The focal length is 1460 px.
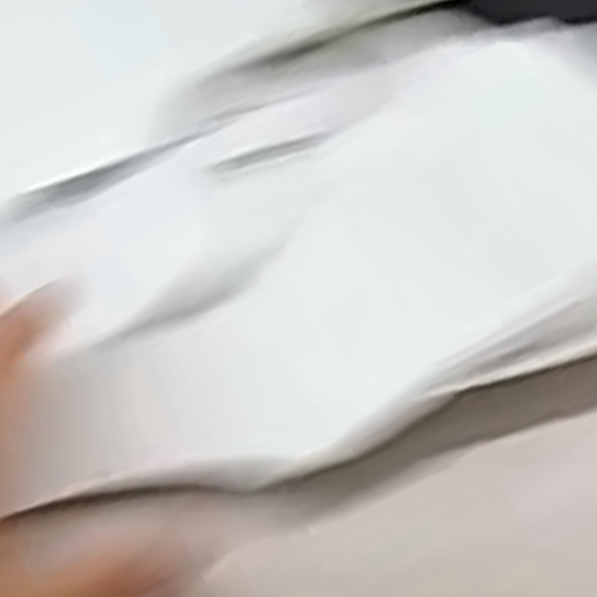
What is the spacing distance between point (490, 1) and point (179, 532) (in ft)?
0.821

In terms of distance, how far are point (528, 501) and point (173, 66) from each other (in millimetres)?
202

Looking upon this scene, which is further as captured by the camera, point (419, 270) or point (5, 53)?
point (5, 53)

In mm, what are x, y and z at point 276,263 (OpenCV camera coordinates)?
(-7, -11, 444)

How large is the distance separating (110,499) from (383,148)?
162 mm

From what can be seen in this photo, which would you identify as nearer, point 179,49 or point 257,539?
point 257,539

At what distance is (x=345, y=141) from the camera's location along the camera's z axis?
0.483 m

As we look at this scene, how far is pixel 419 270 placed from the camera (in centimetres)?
44.6

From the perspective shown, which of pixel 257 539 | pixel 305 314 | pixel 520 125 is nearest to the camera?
pixel 257 539

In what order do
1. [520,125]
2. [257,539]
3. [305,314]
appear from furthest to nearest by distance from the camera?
[520,125], [305,314], [257,539]

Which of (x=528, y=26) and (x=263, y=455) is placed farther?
(x=528, y=26)

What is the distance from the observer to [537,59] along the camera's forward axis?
0.499 m

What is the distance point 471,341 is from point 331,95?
11.5 centimetres

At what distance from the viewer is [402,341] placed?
42.9 centimetres

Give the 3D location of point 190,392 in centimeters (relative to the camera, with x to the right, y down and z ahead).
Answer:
(-3.0, 2.6, 40.7)

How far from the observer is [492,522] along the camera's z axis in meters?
0.402

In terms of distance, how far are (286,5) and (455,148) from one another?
0.092 meters

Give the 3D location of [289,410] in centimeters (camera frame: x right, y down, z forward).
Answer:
(-0.3, 3.1, 41.0)

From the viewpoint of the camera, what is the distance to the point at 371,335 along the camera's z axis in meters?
0.430

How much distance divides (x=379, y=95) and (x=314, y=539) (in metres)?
0.171

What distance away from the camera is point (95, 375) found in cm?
40.3

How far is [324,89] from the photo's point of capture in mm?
502

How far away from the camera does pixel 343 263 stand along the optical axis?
0.446 metres
